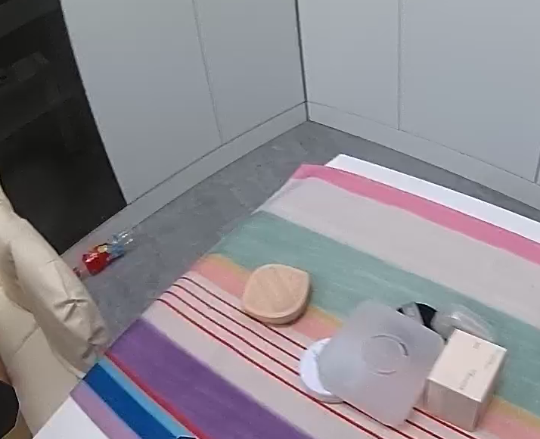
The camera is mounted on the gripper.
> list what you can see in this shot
A striped cloth on a white table, a rounded wooden item, a frosted plastic container, a white disc, a small pale box, a red packet on the floor, a cream cover and grey cupboards.
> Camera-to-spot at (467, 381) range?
290 millimeters
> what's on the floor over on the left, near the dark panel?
a red and clear plastic packet
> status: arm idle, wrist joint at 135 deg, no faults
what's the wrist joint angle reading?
135 deg
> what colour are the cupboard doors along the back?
light grey
